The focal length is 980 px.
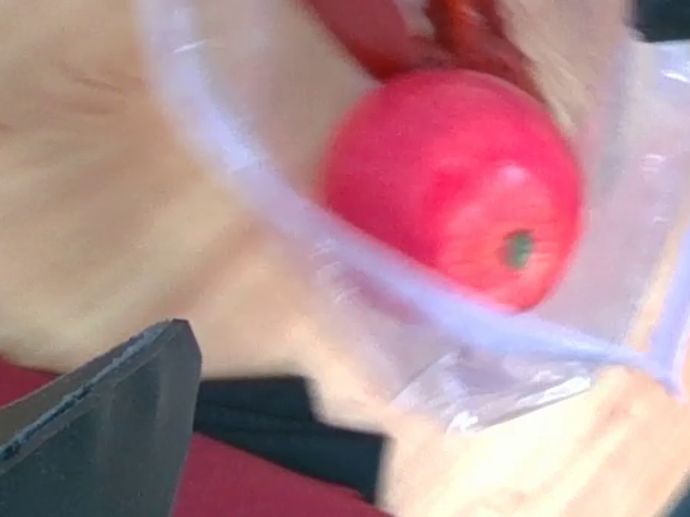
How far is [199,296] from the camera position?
0.465m

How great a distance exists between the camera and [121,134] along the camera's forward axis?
18.05 inches

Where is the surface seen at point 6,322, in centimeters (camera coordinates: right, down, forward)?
(-14.3, 2.7, 44.2)

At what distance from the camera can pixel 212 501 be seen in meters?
0.430

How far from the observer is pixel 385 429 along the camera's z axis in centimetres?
48.6

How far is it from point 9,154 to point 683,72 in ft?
1.058

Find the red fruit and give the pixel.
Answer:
[447, 188]

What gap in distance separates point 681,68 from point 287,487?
29.0 cm

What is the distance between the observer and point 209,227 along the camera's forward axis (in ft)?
1.534

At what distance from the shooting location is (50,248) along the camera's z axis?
0.449m

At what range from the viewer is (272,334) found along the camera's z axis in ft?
1.552

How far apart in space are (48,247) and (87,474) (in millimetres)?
351

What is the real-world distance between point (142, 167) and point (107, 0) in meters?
0.078

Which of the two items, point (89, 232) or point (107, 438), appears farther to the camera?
point (89, 232)

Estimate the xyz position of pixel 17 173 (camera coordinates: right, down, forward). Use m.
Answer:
(-0.140, -0.037, 0.446)

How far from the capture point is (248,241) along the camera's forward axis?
472mm

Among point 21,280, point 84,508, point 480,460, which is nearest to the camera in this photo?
point 84,508

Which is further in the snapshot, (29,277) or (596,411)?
(596,411)
